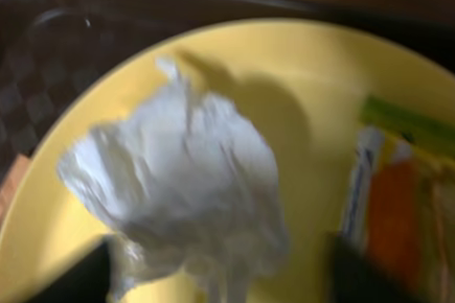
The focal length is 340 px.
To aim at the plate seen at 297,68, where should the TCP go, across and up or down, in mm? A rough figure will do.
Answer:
32 mm right; 42 mm up.
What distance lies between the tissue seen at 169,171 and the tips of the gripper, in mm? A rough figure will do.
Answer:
29 mm.
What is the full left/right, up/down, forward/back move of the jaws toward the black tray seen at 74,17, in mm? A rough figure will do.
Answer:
68 mm left; 57 mm up; 100 mm forward.
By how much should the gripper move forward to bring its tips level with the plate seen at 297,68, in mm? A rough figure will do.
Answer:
58 mm.
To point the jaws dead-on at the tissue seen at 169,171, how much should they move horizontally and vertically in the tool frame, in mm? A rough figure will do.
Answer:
12 mm left; 24 mm up.
